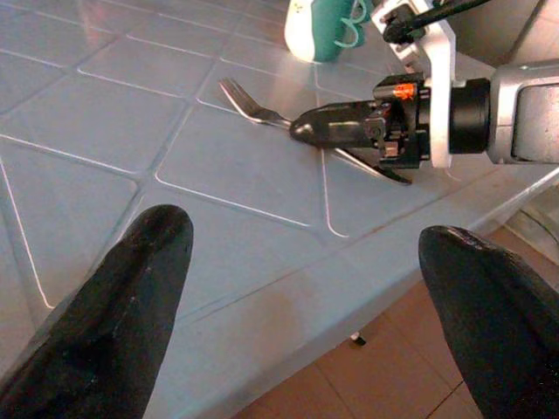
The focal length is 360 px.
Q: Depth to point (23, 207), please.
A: Its depth is about 6.5 inches.
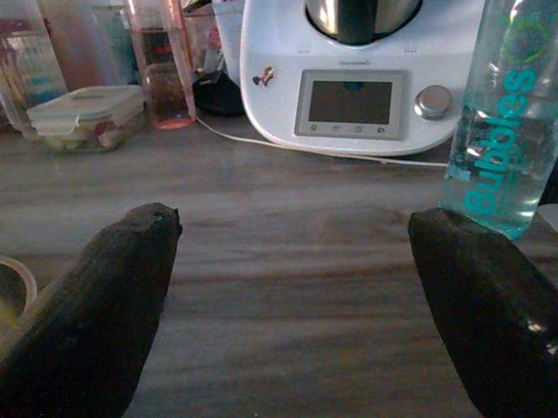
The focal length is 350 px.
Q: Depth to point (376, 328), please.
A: Its depth is about 7.9 inches.
